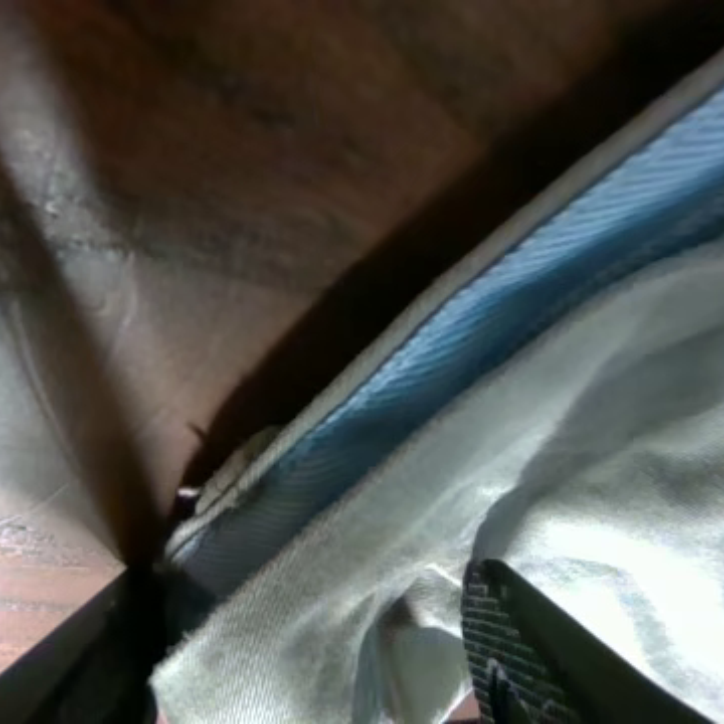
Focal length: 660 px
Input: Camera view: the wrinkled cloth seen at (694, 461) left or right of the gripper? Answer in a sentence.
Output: In this image, the wrinkled cloth seen at (694, 461) sits on the gripper's right.
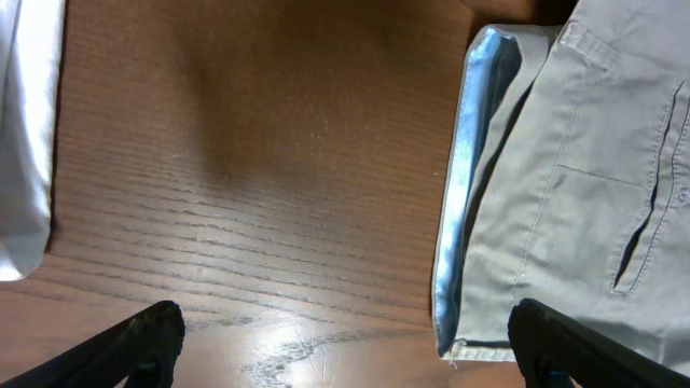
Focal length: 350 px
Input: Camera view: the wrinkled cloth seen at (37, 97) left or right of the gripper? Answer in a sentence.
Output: In this image, the wrinkled cloth seen at (37, 97) sits on the gripper's left.
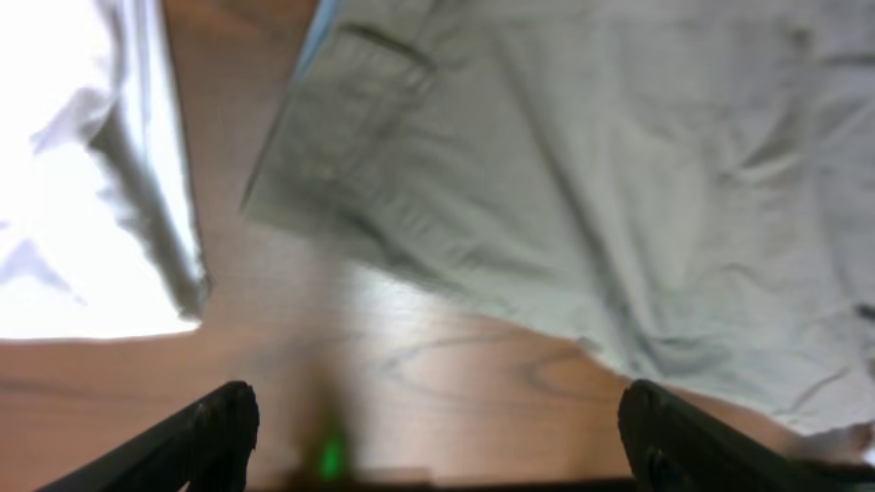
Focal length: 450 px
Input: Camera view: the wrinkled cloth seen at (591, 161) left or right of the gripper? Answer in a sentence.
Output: In this image, the wrinkled cloth seen at (591, 161) sits on the gripper's right.
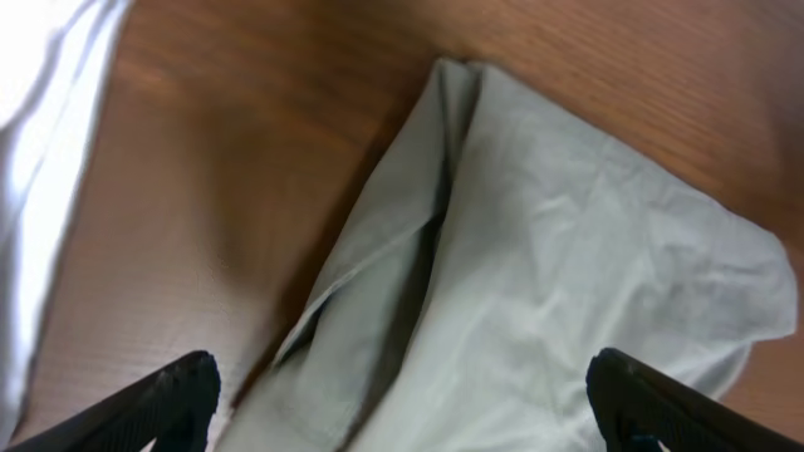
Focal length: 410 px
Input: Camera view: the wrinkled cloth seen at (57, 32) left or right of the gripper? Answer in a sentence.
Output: In this image, the wrinkled cloth seen at (57, 32) sits on the gripper's left.
